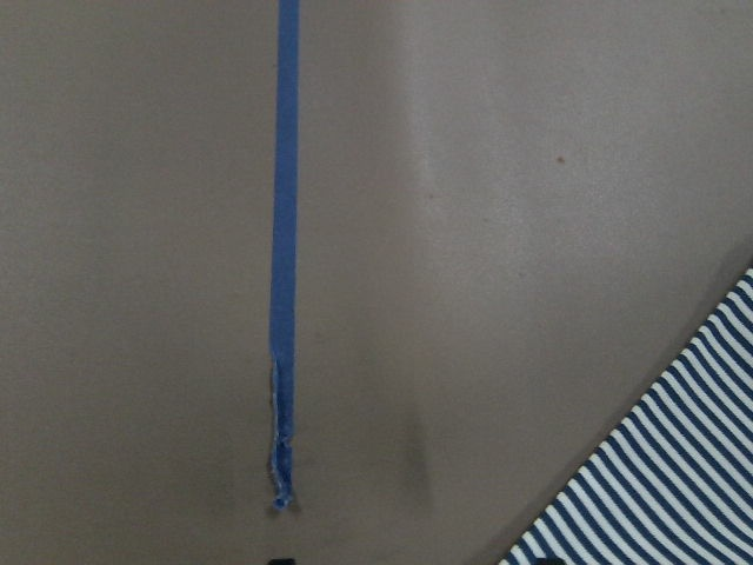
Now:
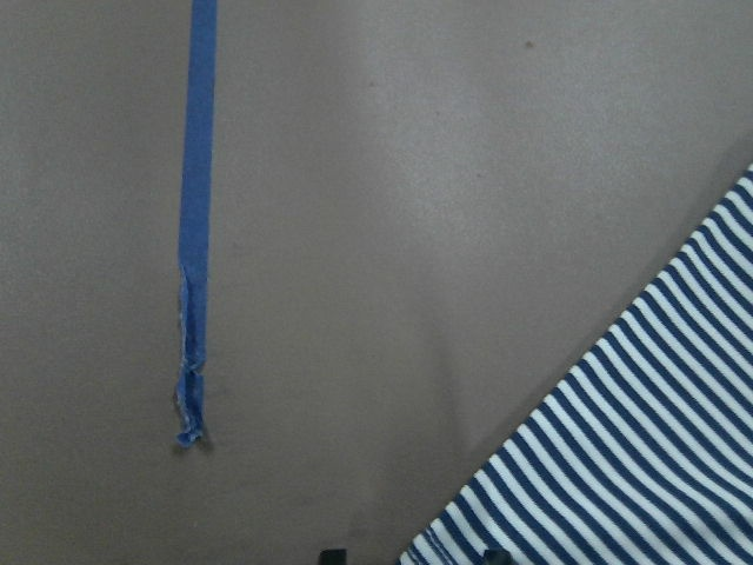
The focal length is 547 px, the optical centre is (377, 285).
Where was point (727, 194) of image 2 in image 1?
[728, 294]
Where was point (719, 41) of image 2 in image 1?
[721, 158]
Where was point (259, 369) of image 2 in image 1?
[339, 441]
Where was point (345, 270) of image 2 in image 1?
[409, 356]
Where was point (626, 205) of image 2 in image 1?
[645, 301]
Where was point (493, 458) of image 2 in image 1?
[539, 522]
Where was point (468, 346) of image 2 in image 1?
[515, 424]
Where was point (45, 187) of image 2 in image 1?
[153, 281]
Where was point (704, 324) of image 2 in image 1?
[713, 406]
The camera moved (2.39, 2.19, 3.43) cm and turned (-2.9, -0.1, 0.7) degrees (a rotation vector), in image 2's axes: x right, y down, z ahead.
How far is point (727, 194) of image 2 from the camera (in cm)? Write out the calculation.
Same point in image 1: (728, 294)
Lens distortion: small
With the camera's turn undone = (728, 294) rotated by (2.9, 0.1, -0.7) degrees = (729, 262)
Shift in y = 262 - 194 = 68 px
Pixels from centre = 262 - 285 = -23 px
Depth = (focal length * move down - pixels from centre * move ahead) / shift = (547 * 2.19 - (-23) * 3.43) / 68 = (1197.93 - (-78.89)) / 68 = 1276.82 / 68 = 18.8 cm
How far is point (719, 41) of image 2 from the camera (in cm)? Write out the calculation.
Same point in image 1: (721, 158)
Lens distortion: small
With the camera's turn undone = (721, 158) rotated by (2.9, 0.1, -0.7) degrees = (725, 124)
Shift in y = 124 - 41 = 83 px
Pixels from centre = 124 - 285 = -161 px
Depth = (focal length * move down - pixels from centre * move ahead) / shift = (547 * 2.19 - (-161) * 3.43) / 83 = (1197.93 - (-552.23)) / 83 = 1750.16 / 83 = 21.1 cm
